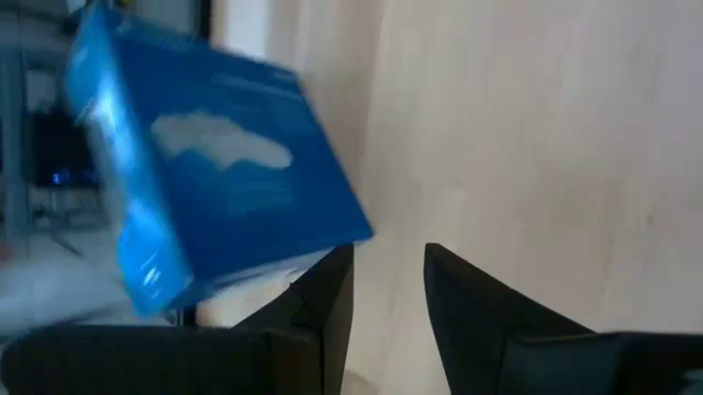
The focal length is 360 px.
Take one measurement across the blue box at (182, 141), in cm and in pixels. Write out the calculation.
True size ≈ 17.9 cm
Opposite edges: (99, 168), (307, 102)
Size in pixels = √((307 - 99)² + (168 - 102)²) = 218 px
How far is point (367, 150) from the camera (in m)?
0.308
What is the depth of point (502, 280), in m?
0.249
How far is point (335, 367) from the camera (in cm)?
7.7
